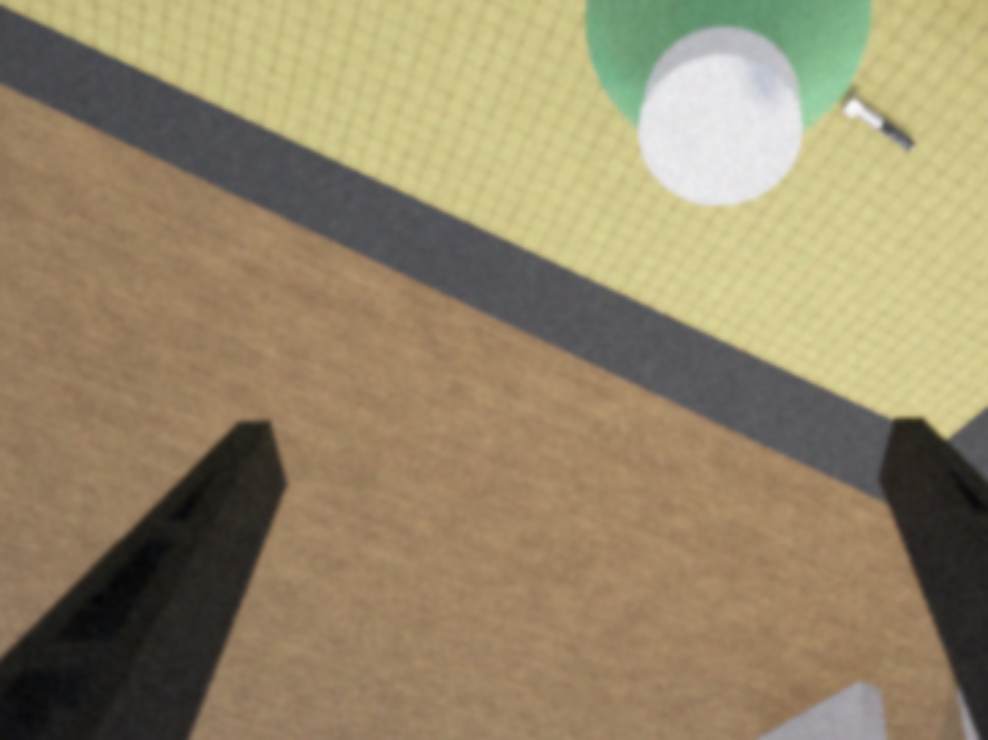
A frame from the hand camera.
The sideways correction needed to align the end effector with the bolt is 10.9 centimetres right.
Taken left-right from the claw, pixel 684,221 is located 4.2 centimetres right.
The lateral correction needed for pixel 540,219 is to the left.
